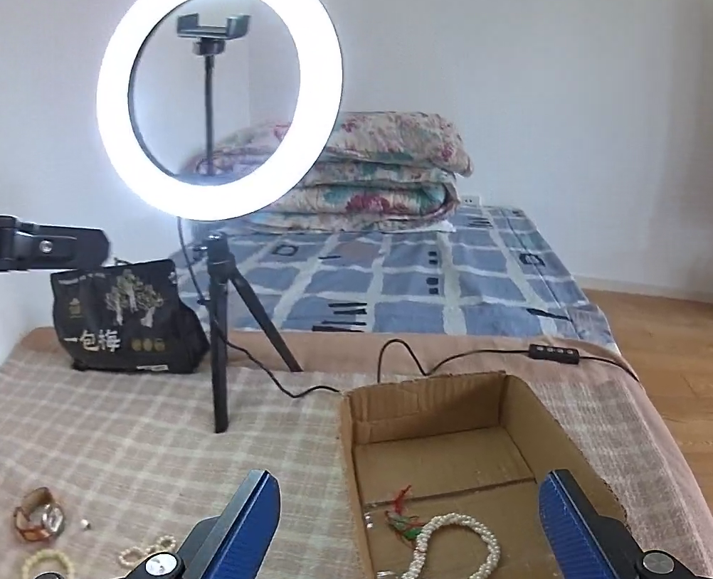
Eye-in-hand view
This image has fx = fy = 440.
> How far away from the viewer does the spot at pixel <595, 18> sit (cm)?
I'd estimate 119.0 cm.
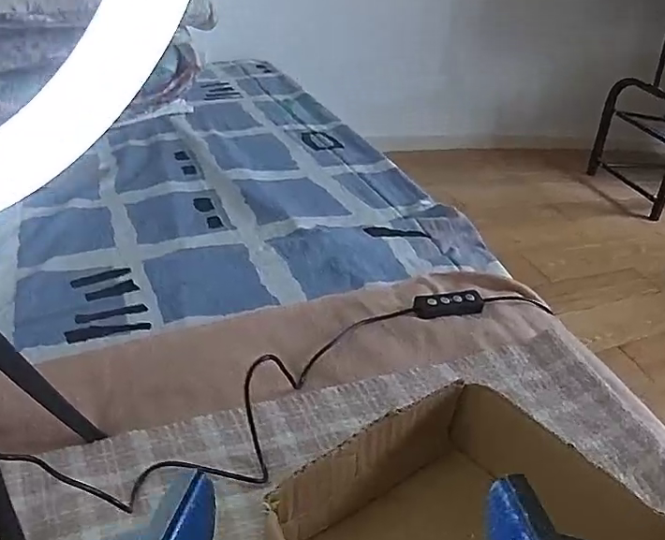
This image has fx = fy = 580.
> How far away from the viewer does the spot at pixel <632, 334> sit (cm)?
I'd estimate 107.9 cm.
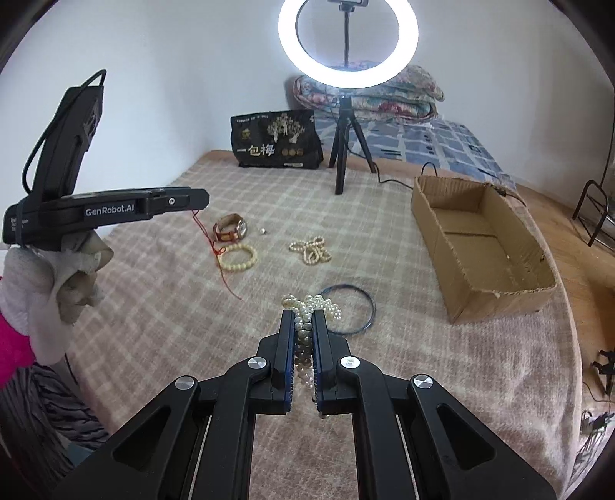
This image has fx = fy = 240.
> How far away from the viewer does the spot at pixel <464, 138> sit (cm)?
I'd estimate 84.9 cm.
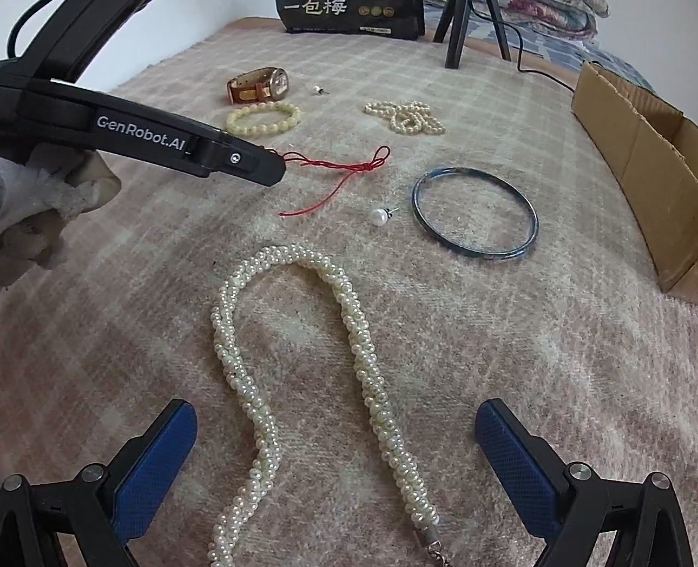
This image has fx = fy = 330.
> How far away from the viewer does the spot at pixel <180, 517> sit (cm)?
I'd estimate 8.7 cm.
